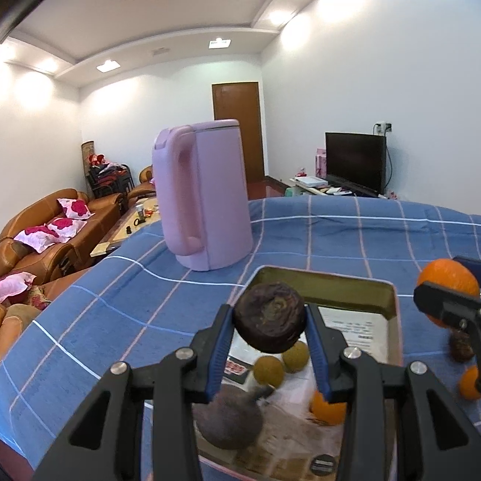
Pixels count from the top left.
To push the dark purple fruit seen at column 228, row 419 away from the small orange seen at column 326, row 409, which side of the dark purple fruit seen at column 228, row 419 does my hand go on, left or right, from the camera's view? Answer in JSON.
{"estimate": "right"}
If the small orange seen at column 326, row 409 got shoved away from the pink kettle, would it move to the right from the camera's view? Answer in JSON.
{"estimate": "yes"}
After turning the picture upside down, would the dark wrinkled passion fruit seen at column 270, row 316 end up nearer the bottom edge than the small orange seen at column 326, row 409? Answer in JSON.
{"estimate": "yes"}
If the metal tray seen at column 393, row 296 had to be moved to sit on the centre marker, should it go right or left? Answer in JSON.
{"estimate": "left"}
If a torch held at the camera lights two identical objects, which ends up lit more weakly, the dark purple fruit seen at column 228, row 419 or the pink kettle? Answer in JSON.
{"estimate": "the pink kettle"}
In a selfie-style mirrored version of this photo, is the metal tray seen at column 393, row 296 on the right side? Answer in JSON.
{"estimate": "no"}
